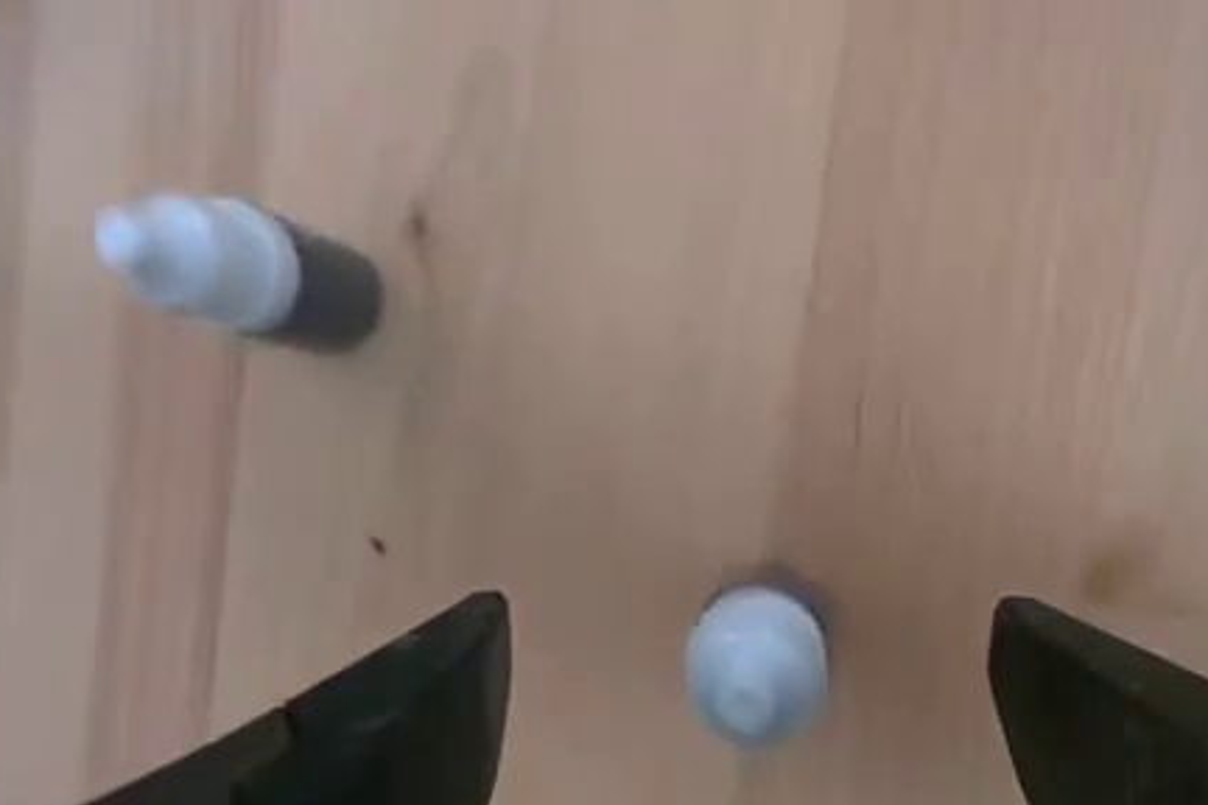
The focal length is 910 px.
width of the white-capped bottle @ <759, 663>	2 centimetres.
